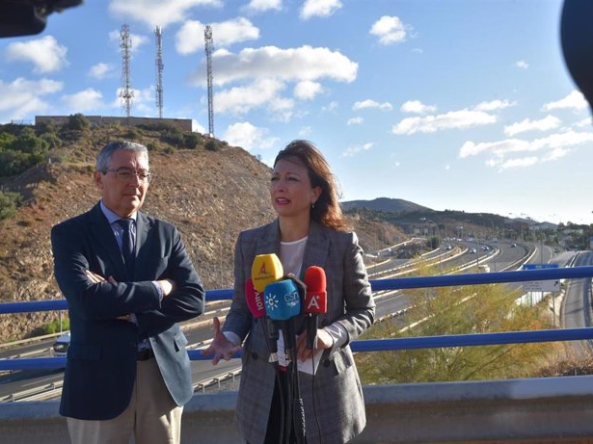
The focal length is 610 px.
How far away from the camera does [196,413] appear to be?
11.6ft

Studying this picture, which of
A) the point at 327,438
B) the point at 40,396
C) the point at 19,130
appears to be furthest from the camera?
the point at 19,130

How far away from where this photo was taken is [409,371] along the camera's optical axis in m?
17.6

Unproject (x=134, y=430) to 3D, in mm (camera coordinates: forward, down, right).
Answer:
(2916, 990, -770)

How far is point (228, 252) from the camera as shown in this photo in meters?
51.1

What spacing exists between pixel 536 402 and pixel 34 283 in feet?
123

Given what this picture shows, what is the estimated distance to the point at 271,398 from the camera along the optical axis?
260 cm

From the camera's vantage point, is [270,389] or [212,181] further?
[212,181]

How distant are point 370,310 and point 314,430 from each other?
566mm

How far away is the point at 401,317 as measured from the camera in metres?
22.9

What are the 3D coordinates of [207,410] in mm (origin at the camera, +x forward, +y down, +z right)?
(3522, 1084, -509)

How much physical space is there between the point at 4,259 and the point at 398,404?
3911 cm

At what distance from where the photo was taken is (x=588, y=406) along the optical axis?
340 centimetres

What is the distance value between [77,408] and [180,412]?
0.54 m

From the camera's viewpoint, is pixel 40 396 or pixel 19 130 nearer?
pixel 40 396

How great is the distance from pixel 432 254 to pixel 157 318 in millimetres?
76455

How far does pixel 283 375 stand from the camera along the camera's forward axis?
8.51ft

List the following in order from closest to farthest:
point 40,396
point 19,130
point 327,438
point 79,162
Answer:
point 327,438 < point 40,396 < point 79,162 < point 19,130

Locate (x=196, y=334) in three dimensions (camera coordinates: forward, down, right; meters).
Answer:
(27.63, 5.08, -4.51)

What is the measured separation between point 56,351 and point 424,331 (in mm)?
14243

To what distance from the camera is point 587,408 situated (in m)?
3.40

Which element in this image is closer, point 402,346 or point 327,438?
point 327,438

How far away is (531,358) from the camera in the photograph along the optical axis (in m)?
16.5
